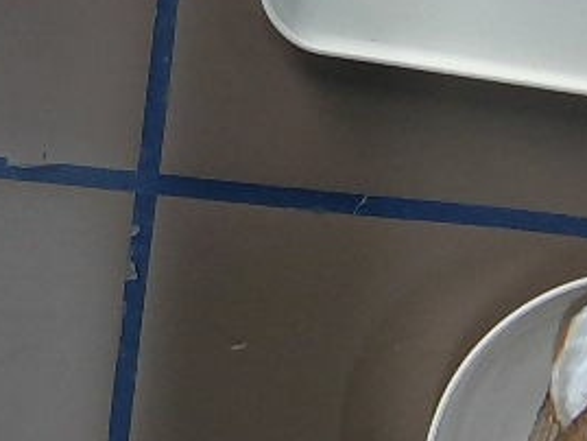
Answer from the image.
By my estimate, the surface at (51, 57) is 447 mm from the camera.
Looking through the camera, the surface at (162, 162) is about 461 mm away.
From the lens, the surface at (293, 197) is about 472 mm away.
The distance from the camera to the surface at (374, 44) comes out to 462 mm.
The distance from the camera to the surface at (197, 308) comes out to 474 mm.
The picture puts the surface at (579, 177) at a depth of 488 mm.
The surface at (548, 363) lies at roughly 497 mm from the camera.
